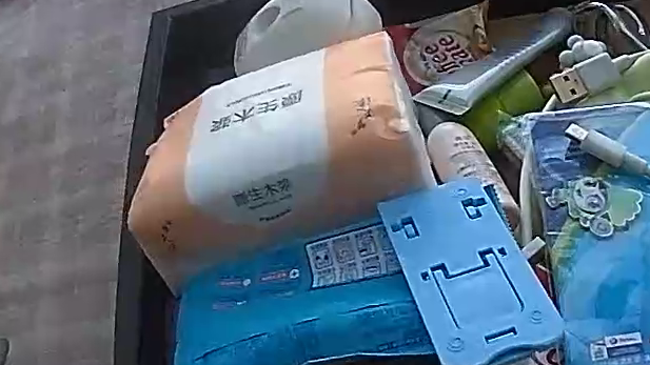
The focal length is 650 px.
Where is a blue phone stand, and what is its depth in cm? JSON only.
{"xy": [469, 276], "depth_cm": 19.1}
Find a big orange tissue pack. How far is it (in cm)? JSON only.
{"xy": [279, 153], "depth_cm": 21.3}
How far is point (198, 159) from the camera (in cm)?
22.0
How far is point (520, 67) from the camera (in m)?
0.27
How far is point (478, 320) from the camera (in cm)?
17.8
